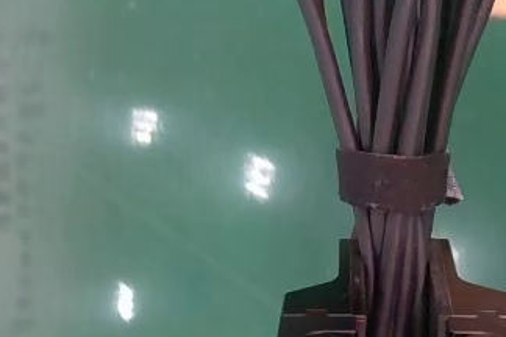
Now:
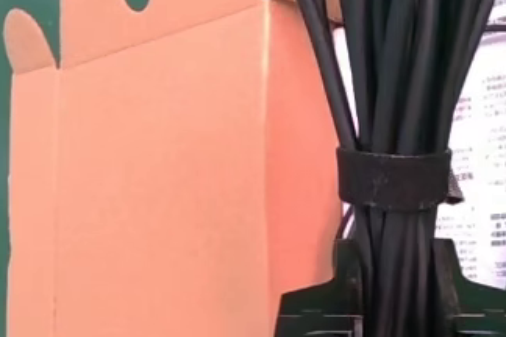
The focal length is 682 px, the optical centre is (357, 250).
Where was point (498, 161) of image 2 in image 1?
out of view
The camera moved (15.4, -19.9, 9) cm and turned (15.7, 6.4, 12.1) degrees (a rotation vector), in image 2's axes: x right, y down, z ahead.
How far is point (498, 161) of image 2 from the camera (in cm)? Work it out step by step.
Match in image 1: out of view, so can't triangulate
Depth by eye ~ 28.1 cm
